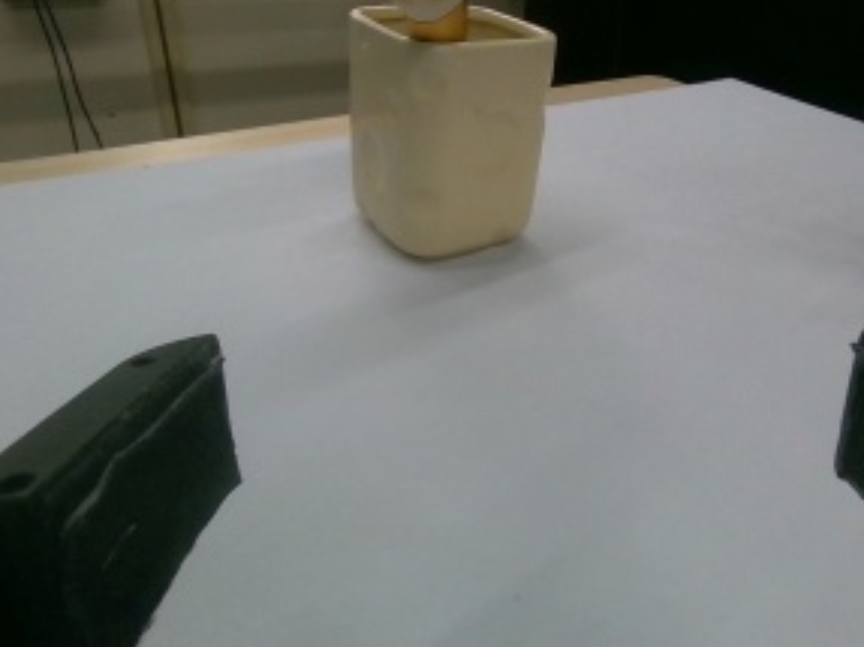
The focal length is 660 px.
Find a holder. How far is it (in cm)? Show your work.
Location: (450, 127)
Edges: (453, 43), (453, 254)
Apparent span = 254 - 43 = 211 px
Real span: about 10.2 cm
Depth = focal length * real span / apparent span = 660 * 10.2 / 211 = 31.9 cm
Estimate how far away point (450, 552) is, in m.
0.20
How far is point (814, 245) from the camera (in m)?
0.39
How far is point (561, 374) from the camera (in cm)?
27.3
